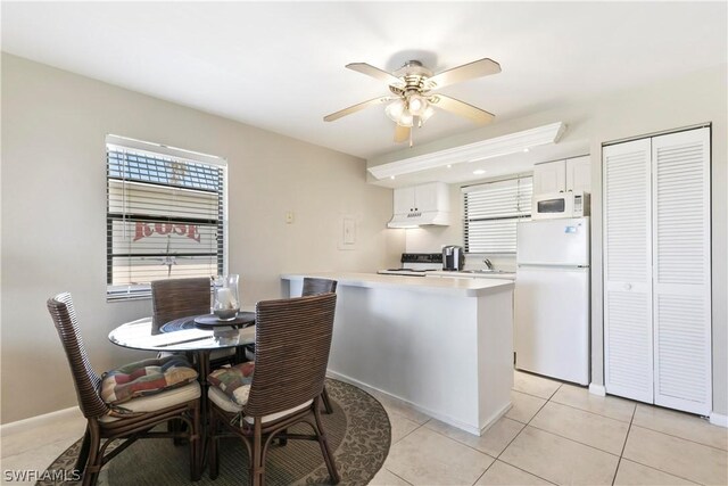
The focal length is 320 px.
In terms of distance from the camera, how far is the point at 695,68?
2.38m

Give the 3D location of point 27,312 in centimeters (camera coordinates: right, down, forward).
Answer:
(-235, 48, 227)

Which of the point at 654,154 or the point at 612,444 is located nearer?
the point at 612,444

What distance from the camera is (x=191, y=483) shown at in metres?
1.72

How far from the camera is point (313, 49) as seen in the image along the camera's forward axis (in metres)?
2.17

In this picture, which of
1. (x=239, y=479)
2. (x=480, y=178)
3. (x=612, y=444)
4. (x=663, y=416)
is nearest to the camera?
(x=239, y=479)

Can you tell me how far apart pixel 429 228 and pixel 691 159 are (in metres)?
3.03

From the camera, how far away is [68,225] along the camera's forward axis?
2.43m

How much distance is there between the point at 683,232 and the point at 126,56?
4.25m

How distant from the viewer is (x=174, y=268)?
9.77 ft

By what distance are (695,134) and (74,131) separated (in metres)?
4.68

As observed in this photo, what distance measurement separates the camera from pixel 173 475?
178 centimetres

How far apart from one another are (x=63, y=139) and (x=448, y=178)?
3.92 m

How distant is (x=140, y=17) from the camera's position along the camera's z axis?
188 centimetres

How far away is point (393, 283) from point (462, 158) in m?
1.85

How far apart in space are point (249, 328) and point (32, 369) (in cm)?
168

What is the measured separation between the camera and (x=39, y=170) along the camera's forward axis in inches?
91.3

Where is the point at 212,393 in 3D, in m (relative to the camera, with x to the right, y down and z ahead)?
(-0.83, 0.82, 1.77)

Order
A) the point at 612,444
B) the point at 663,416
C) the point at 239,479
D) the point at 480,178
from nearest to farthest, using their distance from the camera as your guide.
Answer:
1. the point at 239,479
2. the point at 612,444
3. the point at 663,416
4. the point at 480,178

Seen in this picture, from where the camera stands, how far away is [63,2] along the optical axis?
1.77 m

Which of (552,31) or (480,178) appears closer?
(552,31)

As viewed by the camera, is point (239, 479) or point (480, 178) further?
point (480, 178)

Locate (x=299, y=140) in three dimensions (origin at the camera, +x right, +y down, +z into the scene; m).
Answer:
(-0.78, -1.24, 3.94)
